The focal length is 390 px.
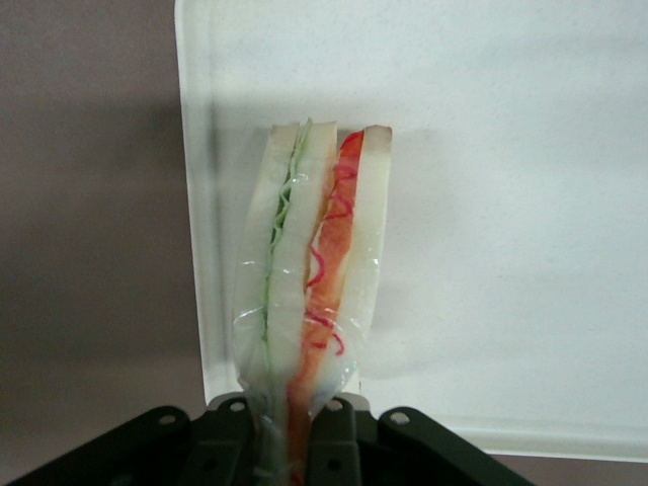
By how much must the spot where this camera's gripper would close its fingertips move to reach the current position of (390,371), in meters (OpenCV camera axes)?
(0.052, 0.025, 0.082)

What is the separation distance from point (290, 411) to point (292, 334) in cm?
2.3

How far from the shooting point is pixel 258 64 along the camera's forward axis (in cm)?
17.4

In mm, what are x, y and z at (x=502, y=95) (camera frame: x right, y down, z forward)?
(81, -70, 180)

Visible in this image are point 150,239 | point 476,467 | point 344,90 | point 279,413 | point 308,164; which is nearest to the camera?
point 476,467

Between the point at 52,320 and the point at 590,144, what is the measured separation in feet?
1.019

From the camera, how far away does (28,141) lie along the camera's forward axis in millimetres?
192

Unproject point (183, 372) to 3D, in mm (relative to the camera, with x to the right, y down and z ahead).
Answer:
(-91, 79, 250)

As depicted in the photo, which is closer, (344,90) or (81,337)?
(344,90)

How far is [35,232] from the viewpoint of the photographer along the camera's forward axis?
21.1cm

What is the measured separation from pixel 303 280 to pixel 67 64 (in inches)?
5.95

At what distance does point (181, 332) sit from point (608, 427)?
28.7cm

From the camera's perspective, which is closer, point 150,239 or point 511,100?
point 511,100

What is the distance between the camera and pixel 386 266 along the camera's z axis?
0.709 feet

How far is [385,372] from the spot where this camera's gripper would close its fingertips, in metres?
0.099

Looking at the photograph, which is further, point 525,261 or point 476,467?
point 525,261

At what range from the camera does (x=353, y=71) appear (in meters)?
0.177

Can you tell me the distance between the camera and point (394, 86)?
0.587ft

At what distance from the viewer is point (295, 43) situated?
0.563ft

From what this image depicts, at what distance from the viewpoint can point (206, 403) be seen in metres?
0.260

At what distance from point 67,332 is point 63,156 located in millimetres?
110

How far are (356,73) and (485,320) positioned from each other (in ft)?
0.506

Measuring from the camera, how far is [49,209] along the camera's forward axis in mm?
206

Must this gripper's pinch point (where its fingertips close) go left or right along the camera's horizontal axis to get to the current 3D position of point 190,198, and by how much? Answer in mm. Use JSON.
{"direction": "left", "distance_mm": 57}

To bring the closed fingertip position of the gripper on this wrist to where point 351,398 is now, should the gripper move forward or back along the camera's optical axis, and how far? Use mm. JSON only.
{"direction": "back", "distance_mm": 34}

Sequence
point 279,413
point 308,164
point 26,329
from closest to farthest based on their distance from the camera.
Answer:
point 279,413
point 308,164
point 26,329

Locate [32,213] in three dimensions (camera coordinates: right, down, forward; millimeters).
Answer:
(-156, -19, 207)
